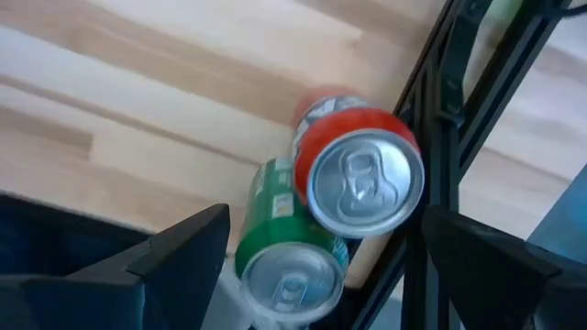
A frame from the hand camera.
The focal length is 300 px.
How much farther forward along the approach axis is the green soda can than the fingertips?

3.4 cm

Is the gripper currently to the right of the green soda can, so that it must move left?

yes

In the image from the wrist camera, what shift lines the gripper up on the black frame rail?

right 8.7 cm and up 1.6 cm

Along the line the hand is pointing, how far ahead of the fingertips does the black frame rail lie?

9.0 cm

